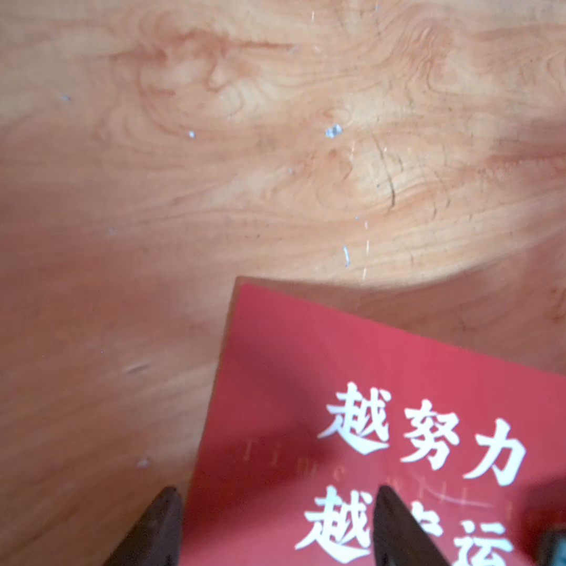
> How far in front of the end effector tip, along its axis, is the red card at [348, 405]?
Around 3.1 centimetres forward.
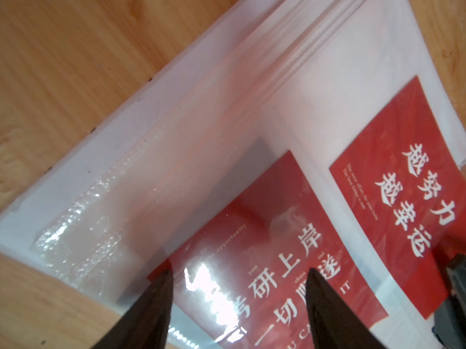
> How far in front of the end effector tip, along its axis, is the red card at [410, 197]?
Around 6.3 centimetres forward.
